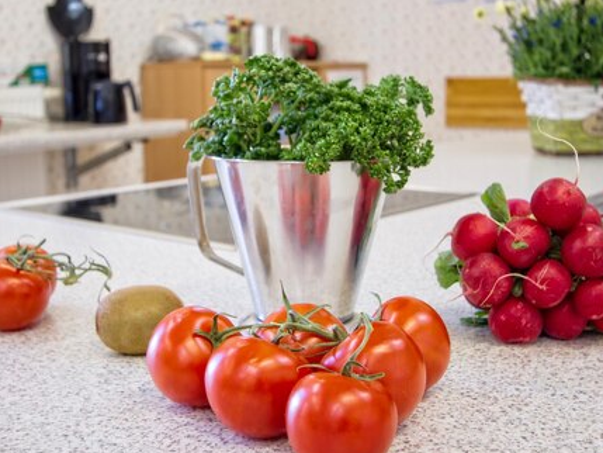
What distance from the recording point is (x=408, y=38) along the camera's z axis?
5142mm

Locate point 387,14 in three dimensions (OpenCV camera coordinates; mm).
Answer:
(528, -1302, 5216)

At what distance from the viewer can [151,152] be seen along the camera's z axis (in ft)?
14.2

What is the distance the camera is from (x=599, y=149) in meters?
2.10

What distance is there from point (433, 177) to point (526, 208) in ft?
3.77

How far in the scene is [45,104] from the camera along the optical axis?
397 centimetres

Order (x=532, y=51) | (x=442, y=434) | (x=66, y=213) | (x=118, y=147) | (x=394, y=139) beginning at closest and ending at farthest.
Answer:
(x=442, y=434), (x=394, y=139), (x=66, y=213), (x=532, y=51), (x=118, y=147)

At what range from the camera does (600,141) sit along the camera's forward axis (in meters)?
2.09

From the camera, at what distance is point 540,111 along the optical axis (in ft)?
6.96

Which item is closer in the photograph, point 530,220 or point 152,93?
point 530,220

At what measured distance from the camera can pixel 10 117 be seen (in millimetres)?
3732

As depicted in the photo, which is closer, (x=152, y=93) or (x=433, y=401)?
(x=433, y=401)

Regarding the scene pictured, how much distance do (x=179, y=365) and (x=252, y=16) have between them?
186 inches

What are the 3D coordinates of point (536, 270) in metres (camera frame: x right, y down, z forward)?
(0.20, 0.04, 0.74)

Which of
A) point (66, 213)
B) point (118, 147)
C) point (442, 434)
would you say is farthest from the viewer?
point (118, 147)

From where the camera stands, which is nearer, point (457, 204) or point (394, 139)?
point (394, 139)

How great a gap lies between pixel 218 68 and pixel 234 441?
12.3 feet

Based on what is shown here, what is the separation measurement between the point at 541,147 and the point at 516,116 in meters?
2.66

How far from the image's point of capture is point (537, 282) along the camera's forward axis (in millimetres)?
735

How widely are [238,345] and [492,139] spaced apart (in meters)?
2.42

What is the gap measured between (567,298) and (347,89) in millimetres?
276

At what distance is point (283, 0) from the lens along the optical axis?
17.5 ft

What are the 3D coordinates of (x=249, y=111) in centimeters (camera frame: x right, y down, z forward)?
(-4, -10, 71)
